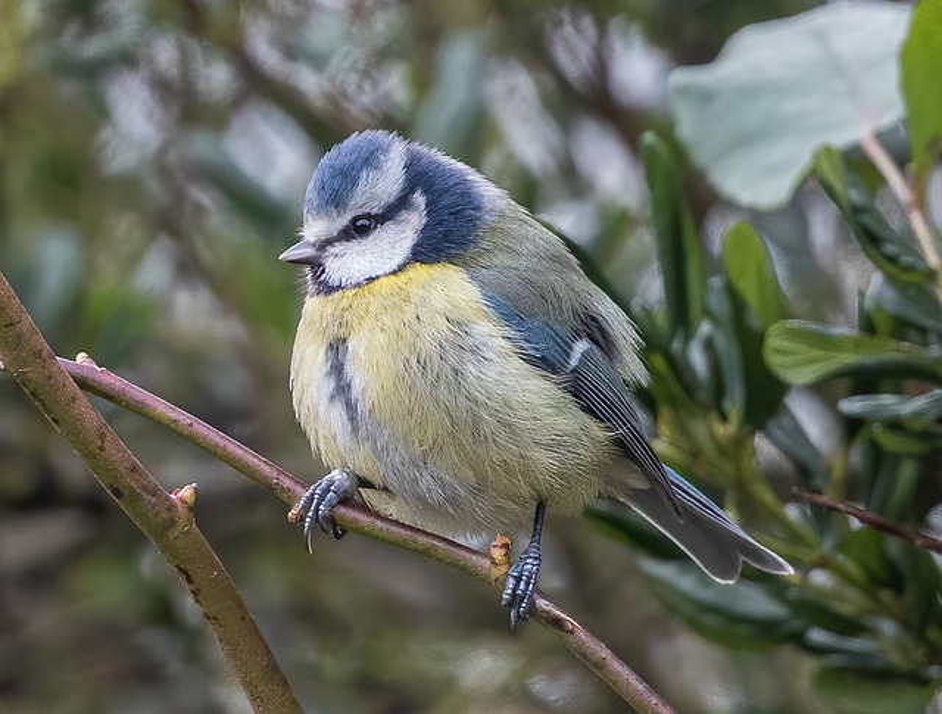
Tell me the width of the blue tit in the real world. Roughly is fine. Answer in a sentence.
Measured across, the blue tit comes to 6 cm.
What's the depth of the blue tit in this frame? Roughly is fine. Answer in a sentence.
The blue tit is at a depth of 32 cm.
